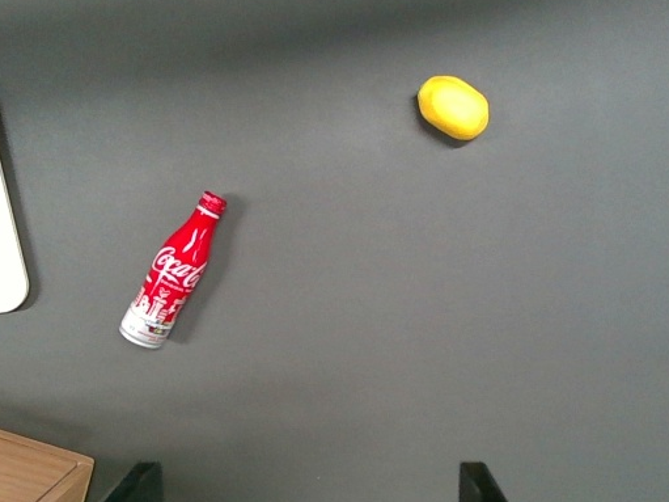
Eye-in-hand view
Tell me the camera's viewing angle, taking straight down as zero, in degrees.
Approximately 4°
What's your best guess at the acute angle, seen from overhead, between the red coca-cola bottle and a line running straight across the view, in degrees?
Approximately 60°
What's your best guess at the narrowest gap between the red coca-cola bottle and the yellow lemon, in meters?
Approximately 0.238 meters
